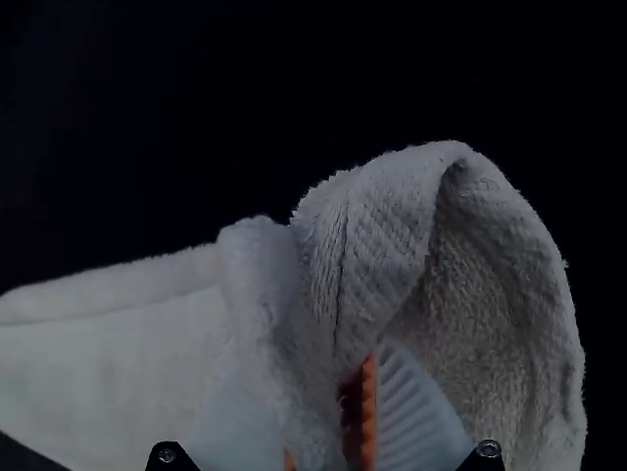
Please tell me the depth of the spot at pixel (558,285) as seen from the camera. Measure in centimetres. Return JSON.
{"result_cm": 13.4}
